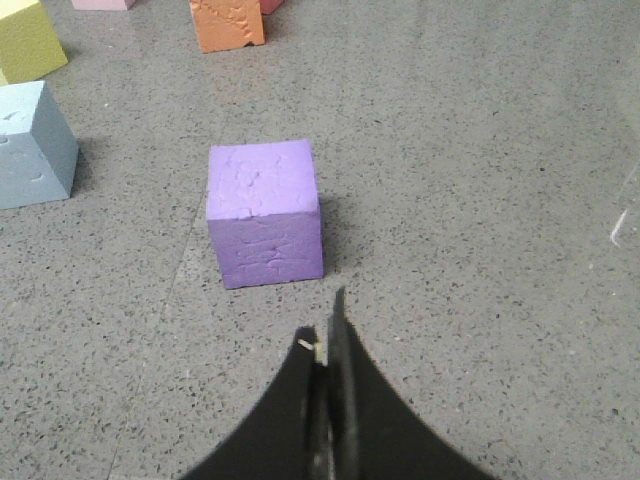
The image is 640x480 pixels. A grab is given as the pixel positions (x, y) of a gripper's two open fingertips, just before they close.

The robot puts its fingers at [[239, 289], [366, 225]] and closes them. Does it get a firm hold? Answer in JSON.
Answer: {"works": false, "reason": "slips"}

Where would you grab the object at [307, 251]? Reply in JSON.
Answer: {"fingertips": [[199, 222], [336, 207]]}

